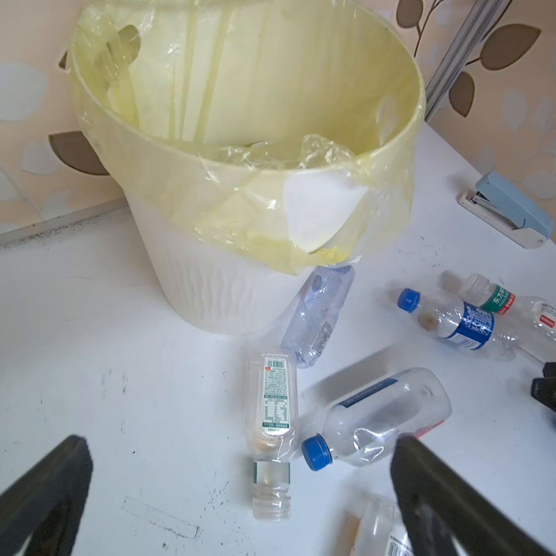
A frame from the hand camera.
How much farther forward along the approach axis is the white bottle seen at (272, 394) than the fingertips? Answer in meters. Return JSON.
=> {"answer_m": 0.19}
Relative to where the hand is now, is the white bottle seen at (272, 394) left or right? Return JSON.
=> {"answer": "right"}
